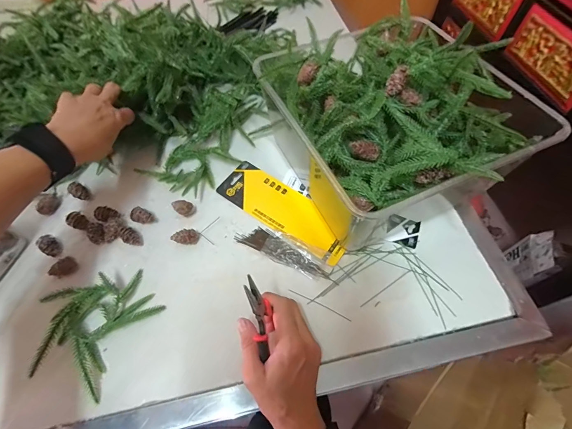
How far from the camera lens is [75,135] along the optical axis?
0.35m

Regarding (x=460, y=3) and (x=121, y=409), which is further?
(x=460, y=3)

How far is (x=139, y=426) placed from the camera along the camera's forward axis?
12.99 inches

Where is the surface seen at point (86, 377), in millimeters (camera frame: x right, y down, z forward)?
(-226, 184, 344)

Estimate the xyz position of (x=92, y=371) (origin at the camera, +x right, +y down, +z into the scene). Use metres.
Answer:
(-0.223, 0.181, 0.350)

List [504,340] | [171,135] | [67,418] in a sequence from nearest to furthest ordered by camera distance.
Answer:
[67,418] → [504,340] → [171,135]

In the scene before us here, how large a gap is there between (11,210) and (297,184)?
1.158ft

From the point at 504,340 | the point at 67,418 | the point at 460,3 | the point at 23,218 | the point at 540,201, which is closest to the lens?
the point at 67,418

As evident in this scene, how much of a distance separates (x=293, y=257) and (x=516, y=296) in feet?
0.98

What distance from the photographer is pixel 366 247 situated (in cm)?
43.6

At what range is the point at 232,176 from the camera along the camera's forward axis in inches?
19.85

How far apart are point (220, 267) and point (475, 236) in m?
0.38

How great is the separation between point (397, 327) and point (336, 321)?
0.250ft

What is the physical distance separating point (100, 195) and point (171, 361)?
292 millimetres

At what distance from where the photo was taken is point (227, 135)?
536 millimetres

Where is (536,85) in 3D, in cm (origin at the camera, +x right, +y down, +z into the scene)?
(63.7, -32.8, 77.0)

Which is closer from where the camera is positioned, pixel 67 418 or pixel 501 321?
pixel 67 418

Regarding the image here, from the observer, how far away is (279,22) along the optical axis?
774 millimetres

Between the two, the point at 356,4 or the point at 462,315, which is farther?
the point at 356,4

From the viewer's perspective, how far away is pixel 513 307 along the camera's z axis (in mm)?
394

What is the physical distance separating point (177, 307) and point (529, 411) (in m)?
0.69

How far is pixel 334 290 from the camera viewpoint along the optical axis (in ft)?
1.34

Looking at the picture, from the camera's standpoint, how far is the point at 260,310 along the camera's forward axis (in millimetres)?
301
